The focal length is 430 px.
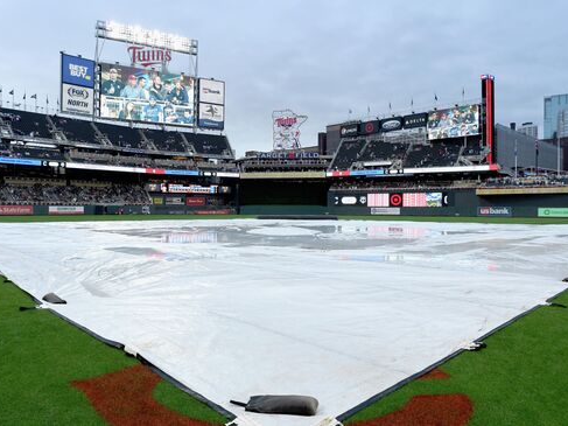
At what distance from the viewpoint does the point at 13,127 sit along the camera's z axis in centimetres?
6012

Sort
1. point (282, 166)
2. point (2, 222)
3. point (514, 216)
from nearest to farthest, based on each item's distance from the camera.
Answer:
1. point (2, 222)
2. point (514, 216)
3. point (282, 166)

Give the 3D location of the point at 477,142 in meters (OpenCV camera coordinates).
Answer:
(29.85, -10.80, 65.77)

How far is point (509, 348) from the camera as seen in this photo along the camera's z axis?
463 cm

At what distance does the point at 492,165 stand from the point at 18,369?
64355 mm

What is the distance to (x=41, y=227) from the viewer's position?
2838 cm

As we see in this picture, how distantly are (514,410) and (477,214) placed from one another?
59.5 meters

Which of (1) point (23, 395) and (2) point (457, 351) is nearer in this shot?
(1) point (23, 395)

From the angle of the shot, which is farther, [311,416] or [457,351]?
[457,351]

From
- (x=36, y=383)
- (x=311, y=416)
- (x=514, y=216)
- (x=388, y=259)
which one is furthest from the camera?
(x=514, y=216)

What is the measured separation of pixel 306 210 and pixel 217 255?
5794cm

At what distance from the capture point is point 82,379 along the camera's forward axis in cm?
382

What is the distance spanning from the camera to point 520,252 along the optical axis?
14135 millimetres

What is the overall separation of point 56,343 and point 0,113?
6911 cm

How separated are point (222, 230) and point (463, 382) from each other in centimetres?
2229

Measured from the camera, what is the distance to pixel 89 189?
62.8 m

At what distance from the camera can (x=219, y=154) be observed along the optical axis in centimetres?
7711

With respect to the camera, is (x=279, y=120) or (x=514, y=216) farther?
(x=279, y=120)

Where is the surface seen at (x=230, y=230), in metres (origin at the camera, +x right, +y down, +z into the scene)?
(-3.16, 1.03, 25.35)

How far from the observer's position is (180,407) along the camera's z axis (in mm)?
3321

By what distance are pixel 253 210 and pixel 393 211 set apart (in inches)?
880

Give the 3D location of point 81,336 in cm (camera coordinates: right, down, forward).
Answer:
(-241, 147, 513)

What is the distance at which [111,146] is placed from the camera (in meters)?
66.7
